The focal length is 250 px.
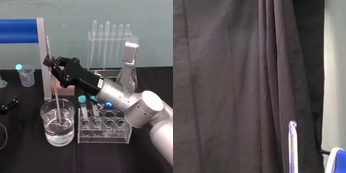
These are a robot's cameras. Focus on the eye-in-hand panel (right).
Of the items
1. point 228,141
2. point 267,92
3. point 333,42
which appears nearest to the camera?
point 267,92

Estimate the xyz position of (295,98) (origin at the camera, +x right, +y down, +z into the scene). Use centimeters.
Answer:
(13.6, 4.4, 92.0)

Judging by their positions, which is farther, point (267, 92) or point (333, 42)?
point (333, 42)

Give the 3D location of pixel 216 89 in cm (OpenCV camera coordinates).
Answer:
(-20.2, 1.6, 121.3)

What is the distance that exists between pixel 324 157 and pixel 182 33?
0.920 metres

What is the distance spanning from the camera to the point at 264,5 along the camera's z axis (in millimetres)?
1156

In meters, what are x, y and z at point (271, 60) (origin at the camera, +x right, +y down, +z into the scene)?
(0.052, -0.105, 1.033)

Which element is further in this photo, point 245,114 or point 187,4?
point 187,4

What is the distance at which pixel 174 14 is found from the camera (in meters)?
1.271

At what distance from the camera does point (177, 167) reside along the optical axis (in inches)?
45.78

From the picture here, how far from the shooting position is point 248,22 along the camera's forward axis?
1.266m

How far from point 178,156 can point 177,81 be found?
13.85 inches

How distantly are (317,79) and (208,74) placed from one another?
0.524 m

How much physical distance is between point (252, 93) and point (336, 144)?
51.7cm

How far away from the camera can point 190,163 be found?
1.165 m

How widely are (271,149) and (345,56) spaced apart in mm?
554

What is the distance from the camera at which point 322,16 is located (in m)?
1.273

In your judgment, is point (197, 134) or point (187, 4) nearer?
point (197, 134)

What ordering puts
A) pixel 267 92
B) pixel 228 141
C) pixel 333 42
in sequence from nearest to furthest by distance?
pixel 267 92 < pixel 228 141 < pixel 333 42

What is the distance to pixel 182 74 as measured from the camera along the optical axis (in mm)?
1221

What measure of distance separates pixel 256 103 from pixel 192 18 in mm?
521

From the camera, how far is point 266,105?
1.053m

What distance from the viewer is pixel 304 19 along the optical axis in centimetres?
124.5
